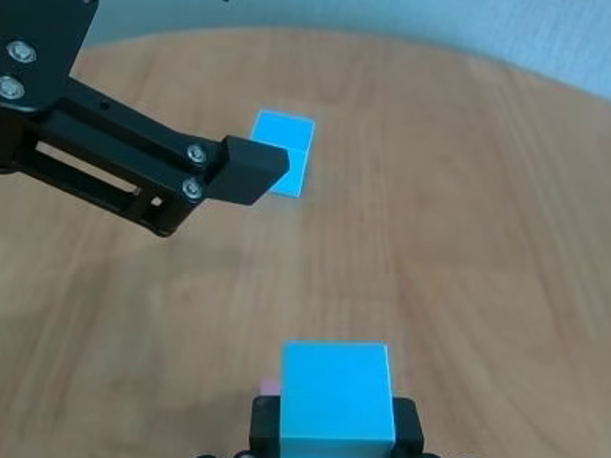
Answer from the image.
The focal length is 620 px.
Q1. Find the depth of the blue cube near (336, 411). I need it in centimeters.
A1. That's 16 centimeters.

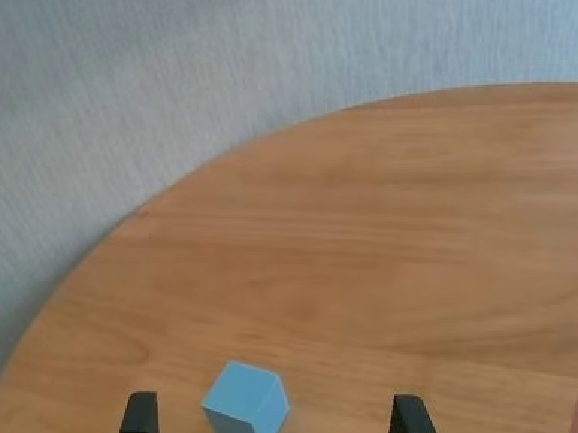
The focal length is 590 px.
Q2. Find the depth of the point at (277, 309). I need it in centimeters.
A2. That's 37 centimeters.

